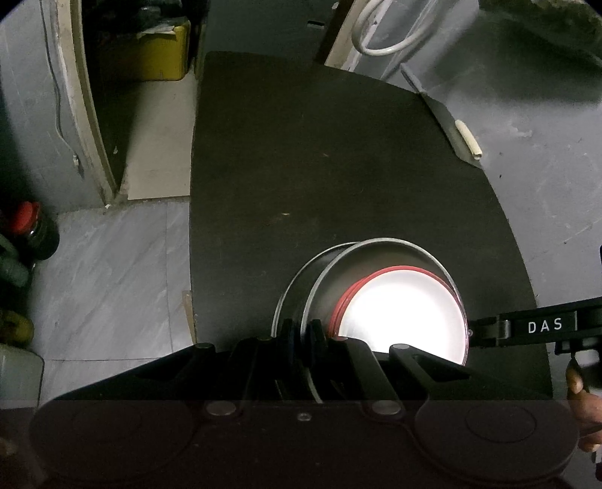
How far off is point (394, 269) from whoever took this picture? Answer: About 16.0 cm
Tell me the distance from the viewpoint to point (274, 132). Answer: About 28.5 cm
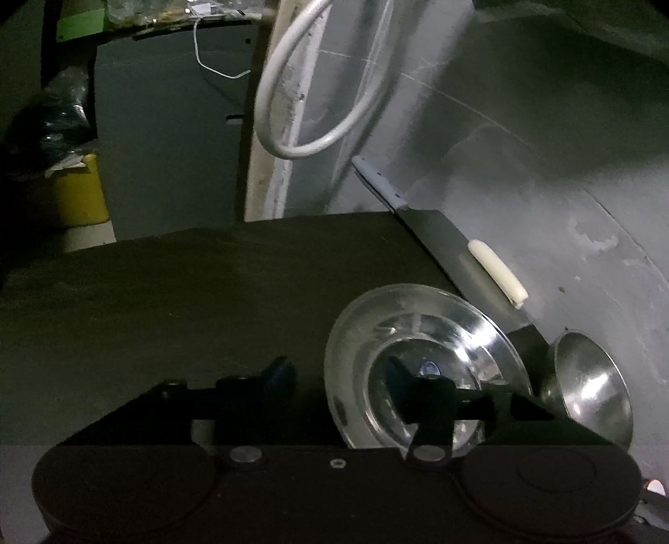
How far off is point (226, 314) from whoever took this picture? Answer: About 20.0 cm
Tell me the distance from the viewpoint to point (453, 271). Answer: About 29.1 cm
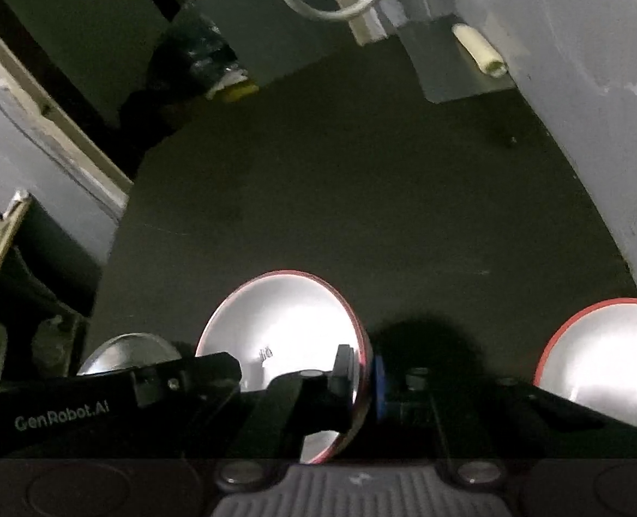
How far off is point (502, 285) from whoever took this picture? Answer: About 21.2 cm
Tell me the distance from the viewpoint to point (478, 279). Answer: About 22.1 cm
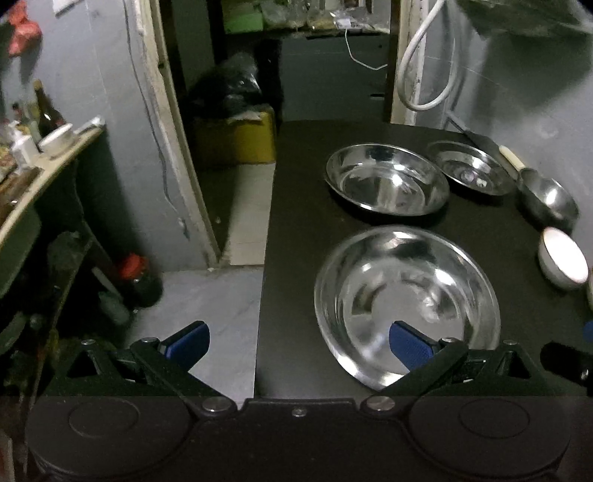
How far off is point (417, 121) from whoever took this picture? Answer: About 74.6 cm
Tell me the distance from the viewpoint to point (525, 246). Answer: About 27.9 cm
